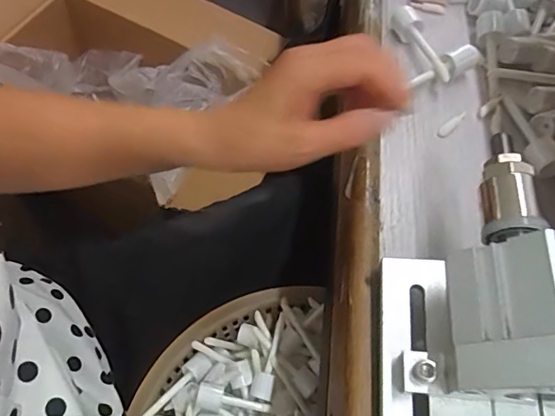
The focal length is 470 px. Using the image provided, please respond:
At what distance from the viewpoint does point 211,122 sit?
270mm

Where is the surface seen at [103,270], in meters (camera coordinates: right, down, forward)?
(-0.163, 0.059, 0.426)

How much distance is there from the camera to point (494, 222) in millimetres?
237

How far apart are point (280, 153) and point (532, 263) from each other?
131 millimetres

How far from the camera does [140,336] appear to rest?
1.350 feet

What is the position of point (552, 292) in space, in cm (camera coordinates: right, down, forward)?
(11.2, 3.5, 19.5)

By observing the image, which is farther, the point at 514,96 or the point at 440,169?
the point at 514,96

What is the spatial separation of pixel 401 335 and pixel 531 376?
7.4cm

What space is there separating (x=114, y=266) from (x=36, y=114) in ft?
0.603

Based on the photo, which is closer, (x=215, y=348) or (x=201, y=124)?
(x=201, y=124)

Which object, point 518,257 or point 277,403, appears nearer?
point 518,257

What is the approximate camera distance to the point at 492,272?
8.64 inches

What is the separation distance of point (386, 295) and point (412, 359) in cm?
4.0

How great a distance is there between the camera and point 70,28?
1.027 metres

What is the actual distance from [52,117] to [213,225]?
18.9 centimetres

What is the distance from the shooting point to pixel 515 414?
0.232 m

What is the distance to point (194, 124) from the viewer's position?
27.3cm

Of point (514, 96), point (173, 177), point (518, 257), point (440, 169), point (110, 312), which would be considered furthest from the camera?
point (173, 177)

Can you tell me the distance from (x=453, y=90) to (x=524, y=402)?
23.8 cm

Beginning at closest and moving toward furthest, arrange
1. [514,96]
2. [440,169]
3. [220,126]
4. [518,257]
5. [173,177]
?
[518,257] → [220,126] → [440,169] → [514,96] → [173,177]

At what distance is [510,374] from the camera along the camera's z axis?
19.3 cm

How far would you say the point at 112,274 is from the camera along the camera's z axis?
426mm

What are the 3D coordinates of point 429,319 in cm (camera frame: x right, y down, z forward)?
(8.2, 6.1, 25.4)
